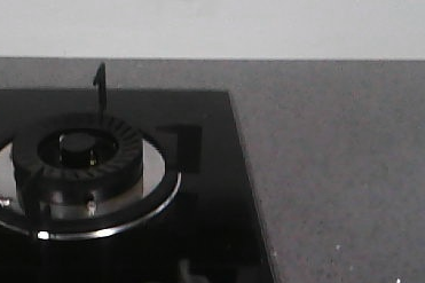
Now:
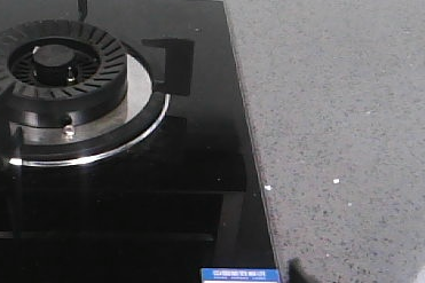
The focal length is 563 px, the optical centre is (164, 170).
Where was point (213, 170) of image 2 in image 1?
[223, 239]
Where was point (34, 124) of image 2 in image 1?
[61, 202]
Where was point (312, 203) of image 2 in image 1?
[316, 267]
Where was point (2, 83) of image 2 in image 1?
[33, 167]
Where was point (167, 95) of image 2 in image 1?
[179, 173]
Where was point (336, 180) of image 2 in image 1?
[337, 246]
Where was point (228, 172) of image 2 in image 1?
[237, 241]
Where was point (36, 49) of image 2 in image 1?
[61, 138]
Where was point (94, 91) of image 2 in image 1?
[113, 171]
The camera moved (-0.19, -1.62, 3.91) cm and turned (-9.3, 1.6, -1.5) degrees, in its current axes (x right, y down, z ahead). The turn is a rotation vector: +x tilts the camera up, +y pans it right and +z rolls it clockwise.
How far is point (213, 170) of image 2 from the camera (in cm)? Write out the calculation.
Match in image 1: (223, 239)
Lens distortion: small
Without the rotation = (223, 239) rotated by (9.3, -1.6, 1.5) degrees = (206, 149)
Shift in y = 149 - 170 = -21 px
Pixels from centre = 149 - 170 = -21 px
Depth = (focal length * move down - pixels from centre * move ahead) / shift = (563 * (-1.62) - (-21) * 3.91) / (-21) = (-912.06 - (-82.11)) / (-21) = -829.95 / (-21) = 39.5 cm
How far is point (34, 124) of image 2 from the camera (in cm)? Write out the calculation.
Match in image 1: (61, 202)
Lens distortion: small
Without the rotation = (61, 202) rotated by (9.3, -1.6, 1.5) degrees = (45, 107)
Shift in y = 107 - 124 = -17 px
Pixels from centre = 107 - 170 = -63 px
Depth = (focal length * move down - pixels from centre * move ahead) / shift = (563 * (-1.62) - (-63) * 3.91) / (-17) = (-912.06 - (-246.33)) / (-17) = -665.73 / (-17) = 39.2 cm
